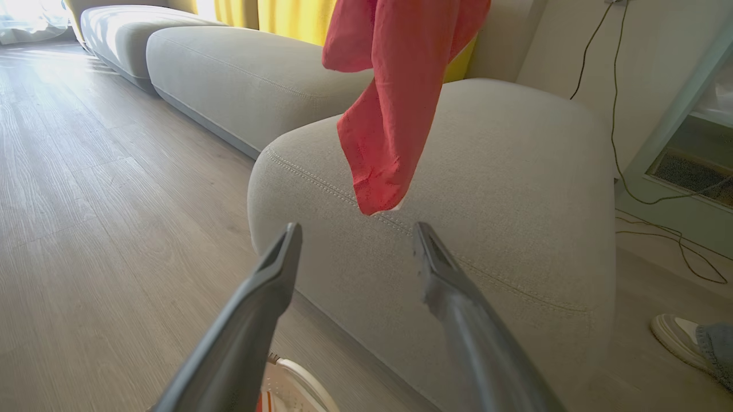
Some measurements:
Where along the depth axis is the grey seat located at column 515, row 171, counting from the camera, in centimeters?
Around 41.4 cm

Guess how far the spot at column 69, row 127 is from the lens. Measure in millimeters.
Around 1119 mm

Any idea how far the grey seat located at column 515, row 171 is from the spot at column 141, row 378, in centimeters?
Around 69.7 cm

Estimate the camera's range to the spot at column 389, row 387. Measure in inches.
Around 19.6 in

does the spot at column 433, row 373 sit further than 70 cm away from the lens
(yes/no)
No

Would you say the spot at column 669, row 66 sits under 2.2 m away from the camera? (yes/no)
Yes

